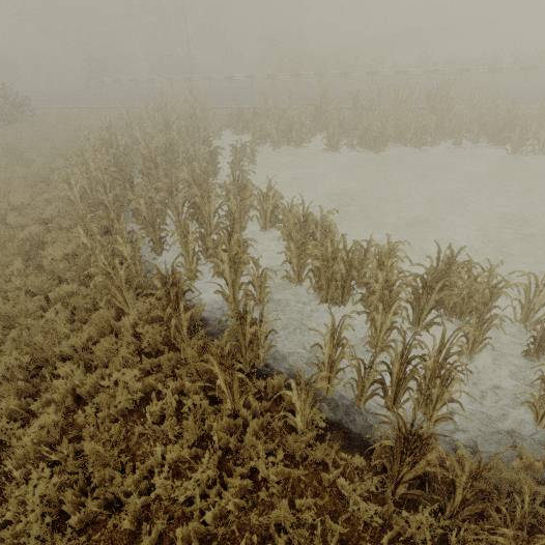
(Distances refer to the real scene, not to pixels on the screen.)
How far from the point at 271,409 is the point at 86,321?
187 inches

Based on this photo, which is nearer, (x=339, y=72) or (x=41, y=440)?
(x=41, y=440)

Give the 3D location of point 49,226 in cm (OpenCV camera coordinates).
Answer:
(-711, -145, 1063)

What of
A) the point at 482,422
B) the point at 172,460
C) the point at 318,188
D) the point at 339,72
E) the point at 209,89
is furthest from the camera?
the point at 209,89

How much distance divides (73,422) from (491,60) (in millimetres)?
33710

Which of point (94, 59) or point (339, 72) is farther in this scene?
point (94, 59)

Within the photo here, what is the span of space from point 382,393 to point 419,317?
5.68 feet

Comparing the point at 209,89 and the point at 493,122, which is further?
the point at 209,89

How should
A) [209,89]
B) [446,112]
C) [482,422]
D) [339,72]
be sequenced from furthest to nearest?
[209,89] > [339,72] > [446,112] > [482,422]

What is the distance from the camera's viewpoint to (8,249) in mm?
9003

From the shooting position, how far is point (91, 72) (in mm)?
34397

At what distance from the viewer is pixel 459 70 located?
23447 millimetres

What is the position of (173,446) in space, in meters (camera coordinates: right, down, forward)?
(-1.52, 2.68, 5.05)

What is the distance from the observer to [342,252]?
20.9 feet

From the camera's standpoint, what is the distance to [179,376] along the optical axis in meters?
6.00

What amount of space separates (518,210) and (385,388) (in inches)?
372

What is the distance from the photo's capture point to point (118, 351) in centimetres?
637

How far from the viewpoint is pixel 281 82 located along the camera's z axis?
1150 inches

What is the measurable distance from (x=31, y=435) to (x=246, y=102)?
23.1m

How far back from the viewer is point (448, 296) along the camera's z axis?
6642 millimetres

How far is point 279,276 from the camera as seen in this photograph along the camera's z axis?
8.76 m

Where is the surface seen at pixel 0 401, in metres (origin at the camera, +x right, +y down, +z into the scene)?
(-4.64, 2.21, 5.63)
